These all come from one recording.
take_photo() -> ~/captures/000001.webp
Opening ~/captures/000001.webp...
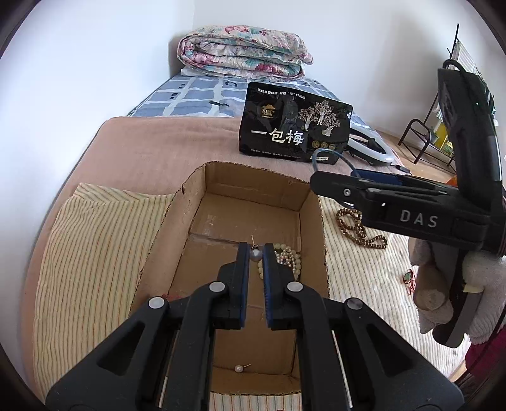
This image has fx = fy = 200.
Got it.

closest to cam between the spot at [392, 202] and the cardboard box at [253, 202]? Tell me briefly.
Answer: The spot at [392, 202], by the look of it.
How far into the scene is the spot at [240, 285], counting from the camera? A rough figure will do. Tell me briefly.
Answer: 3 inches from the camera.
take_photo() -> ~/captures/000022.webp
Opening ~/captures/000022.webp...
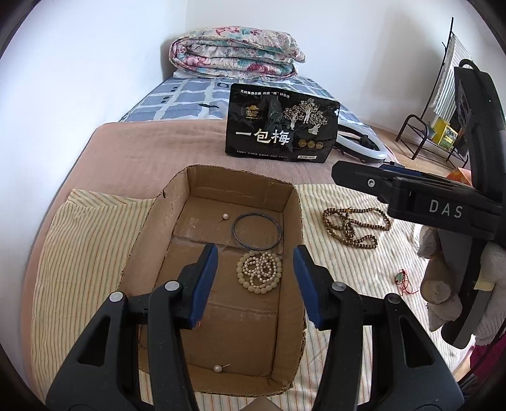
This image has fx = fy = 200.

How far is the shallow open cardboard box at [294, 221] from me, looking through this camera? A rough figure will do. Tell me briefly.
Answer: I'd estimate 10 inches.
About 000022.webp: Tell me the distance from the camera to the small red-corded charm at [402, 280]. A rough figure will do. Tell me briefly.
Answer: I'd estimate 10 inches.
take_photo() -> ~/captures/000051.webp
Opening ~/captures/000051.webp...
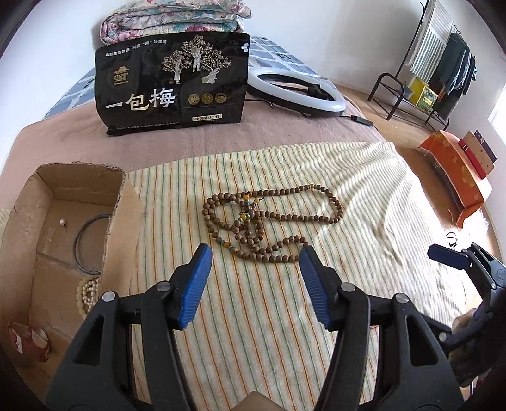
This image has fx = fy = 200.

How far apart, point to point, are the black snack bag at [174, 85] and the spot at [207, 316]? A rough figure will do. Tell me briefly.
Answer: Best guess: 11 inches.
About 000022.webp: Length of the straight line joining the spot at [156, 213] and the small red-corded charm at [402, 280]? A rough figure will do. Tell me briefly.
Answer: Roughly 16 inches in a straight line.
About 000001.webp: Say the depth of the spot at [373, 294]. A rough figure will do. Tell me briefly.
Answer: It's 9 inches away.
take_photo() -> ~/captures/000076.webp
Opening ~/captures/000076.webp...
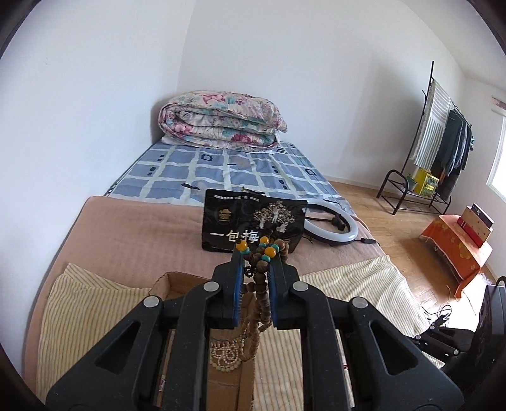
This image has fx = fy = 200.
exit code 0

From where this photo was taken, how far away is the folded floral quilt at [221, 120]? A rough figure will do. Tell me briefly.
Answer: Around 40 inches.
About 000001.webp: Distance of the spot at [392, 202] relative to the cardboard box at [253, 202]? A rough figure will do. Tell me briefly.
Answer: I'd say 9 inches.
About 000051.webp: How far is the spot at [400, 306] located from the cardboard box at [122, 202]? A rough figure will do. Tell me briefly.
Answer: Somewhere around 7 inches.
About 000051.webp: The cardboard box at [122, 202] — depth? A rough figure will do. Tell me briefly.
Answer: I'd estimate 5 inches.
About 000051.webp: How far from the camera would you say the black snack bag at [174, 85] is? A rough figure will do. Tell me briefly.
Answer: Estimated at 9 inches.
